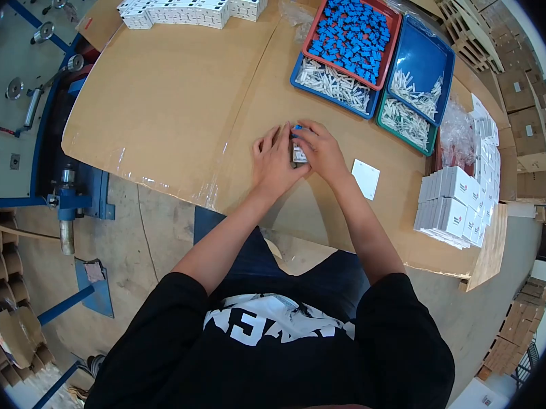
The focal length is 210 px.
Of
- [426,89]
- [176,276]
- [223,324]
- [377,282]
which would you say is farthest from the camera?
[426,89]

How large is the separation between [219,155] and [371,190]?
1.306 ft

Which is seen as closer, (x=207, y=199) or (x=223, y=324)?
(x=223, y=324)

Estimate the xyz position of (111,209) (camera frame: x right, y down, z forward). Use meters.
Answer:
(-1.036, 0.039, 1.061)

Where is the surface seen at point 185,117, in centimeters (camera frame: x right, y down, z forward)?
(-22.5, -22.6, 47.5)

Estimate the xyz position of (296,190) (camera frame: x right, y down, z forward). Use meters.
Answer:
(0.056, -0.034, 0.496)

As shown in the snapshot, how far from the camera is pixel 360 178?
0.509 metres

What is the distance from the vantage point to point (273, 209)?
1.614 feet

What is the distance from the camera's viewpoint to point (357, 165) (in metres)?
0.507

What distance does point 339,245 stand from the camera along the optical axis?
20.23 inches

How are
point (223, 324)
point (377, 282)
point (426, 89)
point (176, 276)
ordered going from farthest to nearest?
point (426, 89), point (377, 282), point (176, 276), point (223, 324)

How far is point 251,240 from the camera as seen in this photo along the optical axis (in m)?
0.510

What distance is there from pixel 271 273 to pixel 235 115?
38.3 centimetres

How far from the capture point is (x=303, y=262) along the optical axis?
1.276 meters

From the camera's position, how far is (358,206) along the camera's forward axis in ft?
1.344

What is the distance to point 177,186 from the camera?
0.469 m

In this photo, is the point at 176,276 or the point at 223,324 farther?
the point at 176,276

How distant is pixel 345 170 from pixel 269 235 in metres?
0.862

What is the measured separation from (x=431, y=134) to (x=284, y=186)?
53.2cm

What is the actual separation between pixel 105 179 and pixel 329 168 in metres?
1.347

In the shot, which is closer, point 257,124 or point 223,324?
point 223,324

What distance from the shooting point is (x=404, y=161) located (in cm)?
52.7

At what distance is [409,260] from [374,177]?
300 mm
